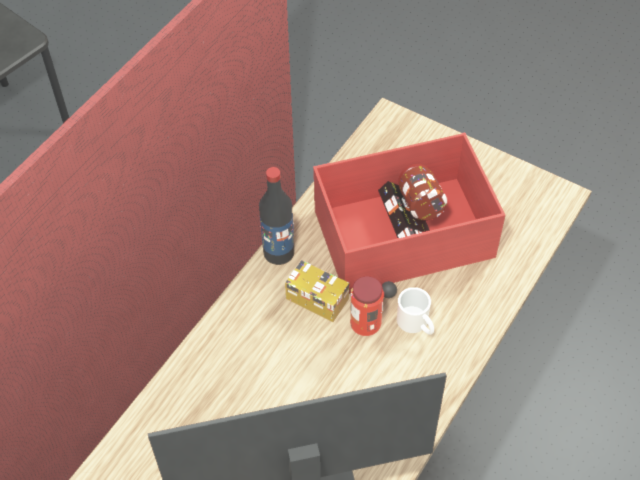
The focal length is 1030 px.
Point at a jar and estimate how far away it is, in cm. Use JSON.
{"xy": [366, 306], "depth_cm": 224.3}
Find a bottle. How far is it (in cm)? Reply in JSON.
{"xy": [276, 221], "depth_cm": 232.7}
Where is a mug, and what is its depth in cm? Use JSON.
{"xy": [414, 311], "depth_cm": 238.2}
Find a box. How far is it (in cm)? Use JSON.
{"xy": [317, 291], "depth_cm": 233.9}
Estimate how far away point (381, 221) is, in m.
2.537
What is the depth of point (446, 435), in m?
3.060
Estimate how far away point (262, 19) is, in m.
2.667
